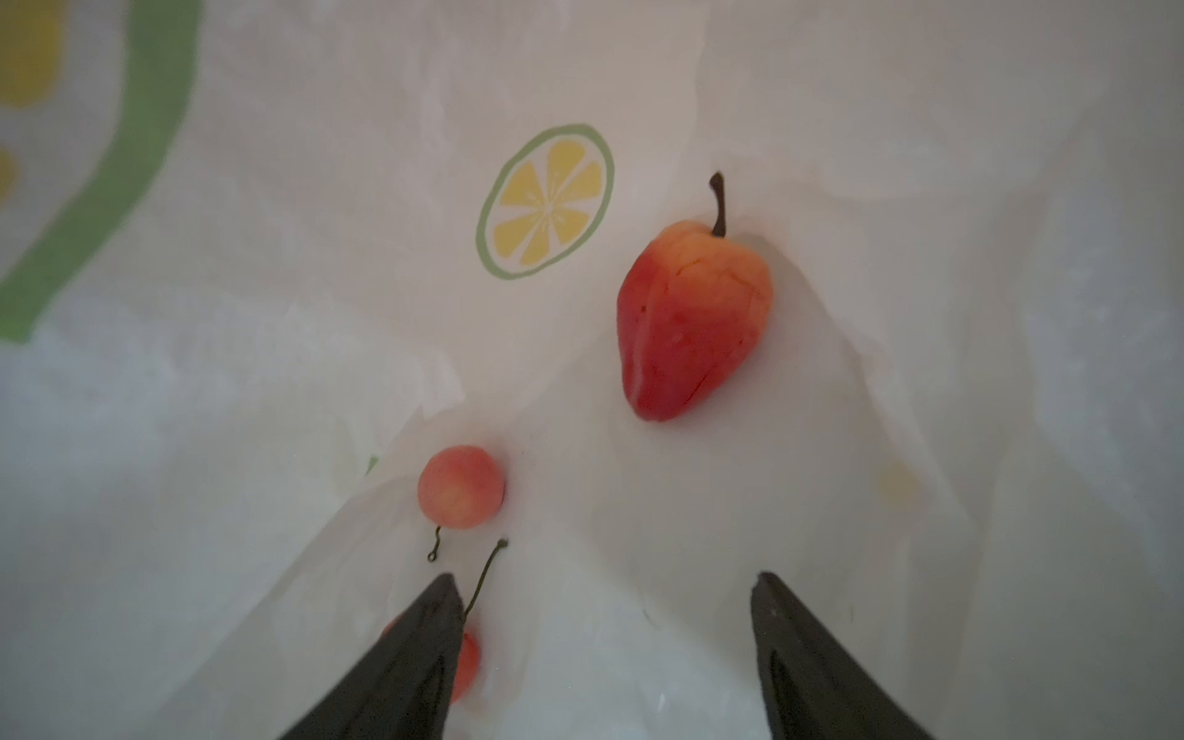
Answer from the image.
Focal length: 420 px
Planning a pinch grasp: is the orange-red fruit at (x=462, y=479) narrower than the 3 cm finger gap? Reply YES or NO. Answer: NO
Need depth of the orange-red fruit at (x=462, y=479) from the camera. A rough figure will do. Reply in plain English. Answer: It's about 20 cm away.
What is the Euclidean distance between the orange-red fruit at (x=462, y=479) and the plastic bag at (x=927, y=458)? A rough figure will do. Reply in plain English. Answer: It comes to 18 cm.
